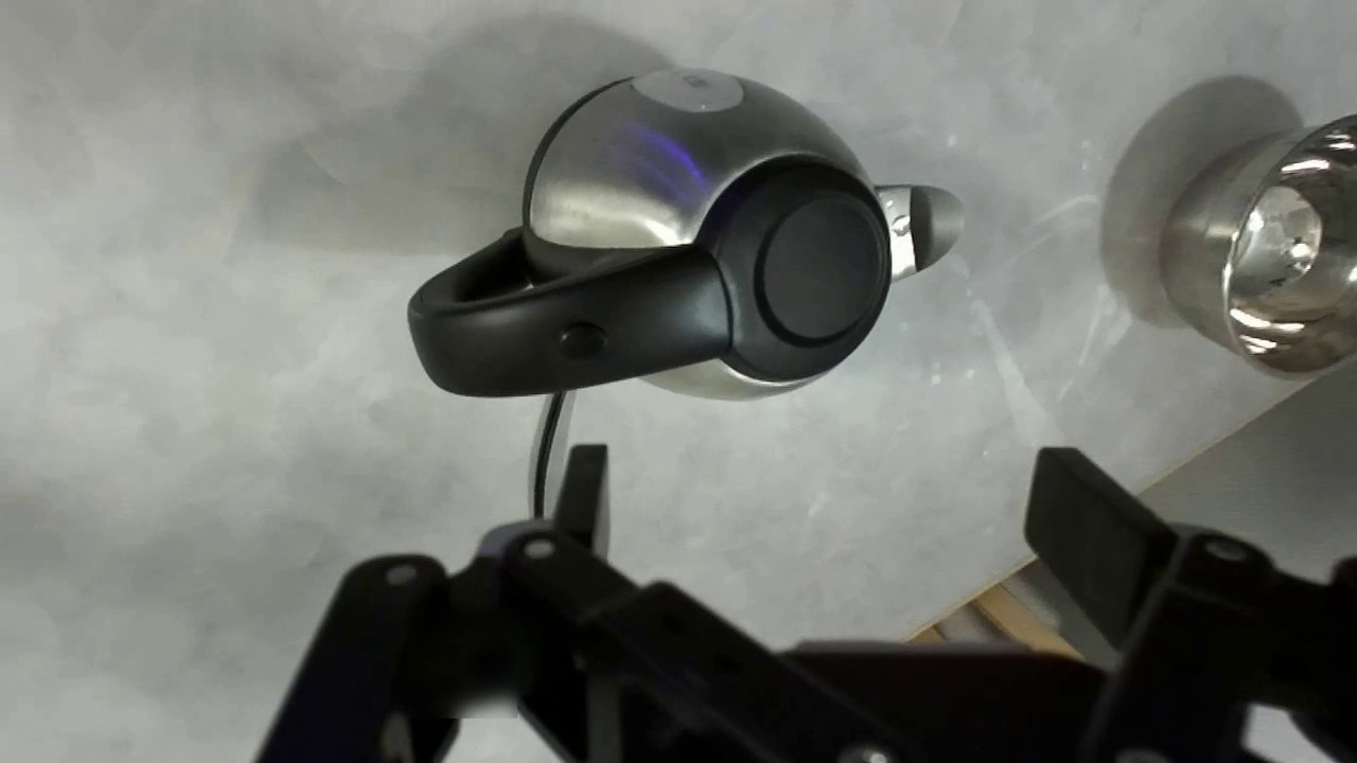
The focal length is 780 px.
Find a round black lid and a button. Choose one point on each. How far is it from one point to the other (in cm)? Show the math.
Round black lid: pixel (821, 269), depth ≈ 28.9 cm
Button: pixel (584, 340), depth ≈ 26.4 cm
Difference across the image ≈ 8.9 cm
Depth difference = 28.9 - 26.4 = 2.5 cm
Distance = √(difference across the image² + depth difference²) = √(8.9² + 2.5²) = 9.2 cm
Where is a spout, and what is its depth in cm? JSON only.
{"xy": [937, 229], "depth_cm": 32.2}
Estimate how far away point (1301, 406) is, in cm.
69.9
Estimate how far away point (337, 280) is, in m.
0.453
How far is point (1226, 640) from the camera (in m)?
0.088
